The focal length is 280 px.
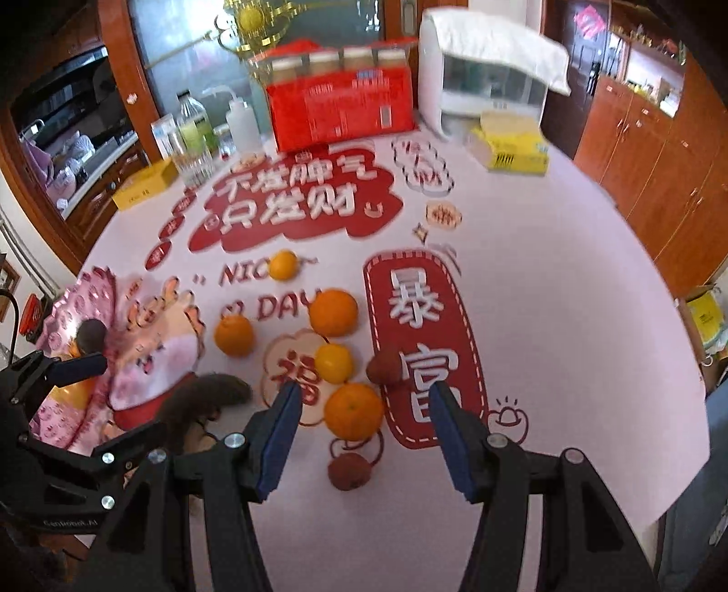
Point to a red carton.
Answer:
(341, 114)

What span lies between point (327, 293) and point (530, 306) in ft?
0.702

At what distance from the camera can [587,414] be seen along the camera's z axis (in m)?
0.197

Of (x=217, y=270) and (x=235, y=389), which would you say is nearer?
(x=235, y=389)

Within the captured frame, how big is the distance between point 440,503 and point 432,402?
137mm

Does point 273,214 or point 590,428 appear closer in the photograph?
point 590,428

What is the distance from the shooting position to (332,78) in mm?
359

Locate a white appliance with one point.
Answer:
(478, 78)

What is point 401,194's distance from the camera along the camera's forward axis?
37.1 cm

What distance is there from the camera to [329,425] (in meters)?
0.197

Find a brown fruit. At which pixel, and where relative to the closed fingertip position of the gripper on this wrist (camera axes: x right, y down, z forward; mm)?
[349,472], offset (-12, 76, 46)

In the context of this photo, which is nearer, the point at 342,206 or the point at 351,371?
the point at 351,371

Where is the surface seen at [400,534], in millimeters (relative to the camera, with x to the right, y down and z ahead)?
(27, 172, 166)

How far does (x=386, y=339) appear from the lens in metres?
0.256

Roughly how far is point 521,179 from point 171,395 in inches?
23.19

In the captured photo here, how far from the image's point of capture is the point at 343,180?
0.400 metres

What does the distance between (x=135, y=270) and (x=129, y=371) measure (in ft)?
0.627

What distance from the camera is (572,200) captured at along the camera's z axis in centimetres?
37.0

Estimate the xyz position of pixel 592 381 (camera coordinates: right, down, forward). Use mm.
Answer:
(238, 71, 214)

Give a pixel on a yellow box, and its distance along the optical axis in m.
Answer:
(510, 146), 0.370 m

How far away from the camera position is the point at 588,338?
0.783ft
